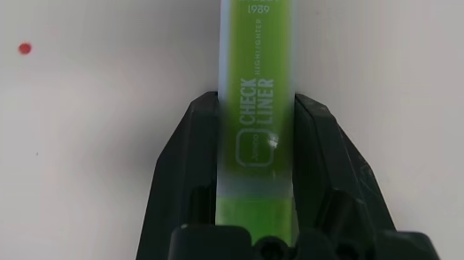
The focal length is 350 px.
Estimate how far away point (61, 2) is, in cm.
12.2
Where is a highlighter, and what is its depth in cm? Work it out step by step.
Location: (258, 73)
Edges: (220, 100), (293, 100)
Apparent span = 293 - 220 = 73 px
Physical span ≈ 2.2 cm
Depth = focal length * physical span / apparent span = 350 * 2.2 / 73 = 10.5 cm
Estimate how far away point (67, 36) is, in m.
0.121
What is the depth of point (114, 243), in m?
0.117
